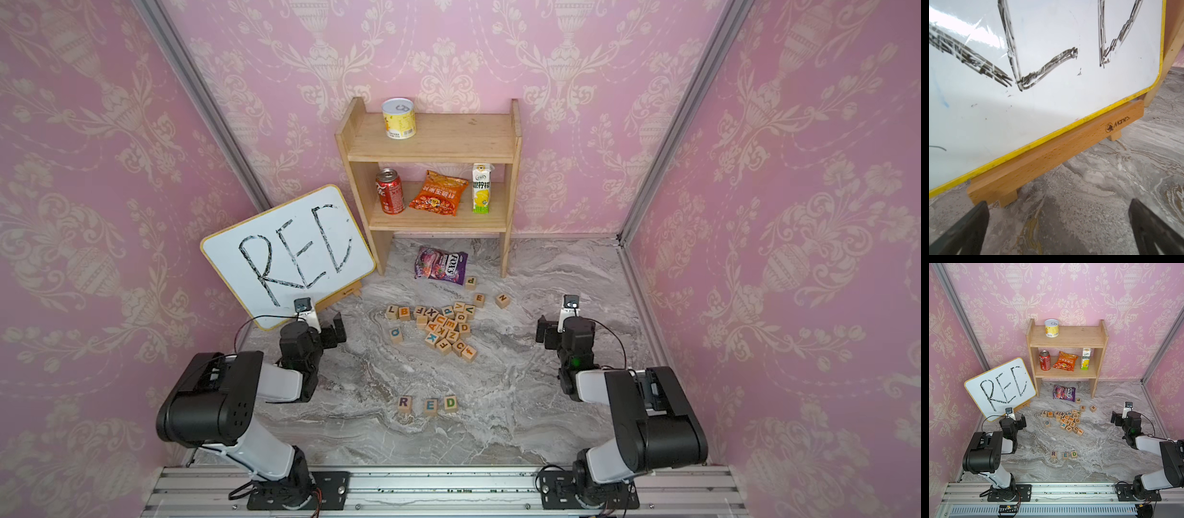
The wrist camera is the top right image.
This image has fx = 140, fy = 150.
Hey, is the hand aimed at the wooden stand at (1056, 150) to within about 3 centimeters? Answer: yes
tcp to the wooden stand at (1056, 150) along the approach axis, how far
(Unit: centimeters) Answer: 4.0
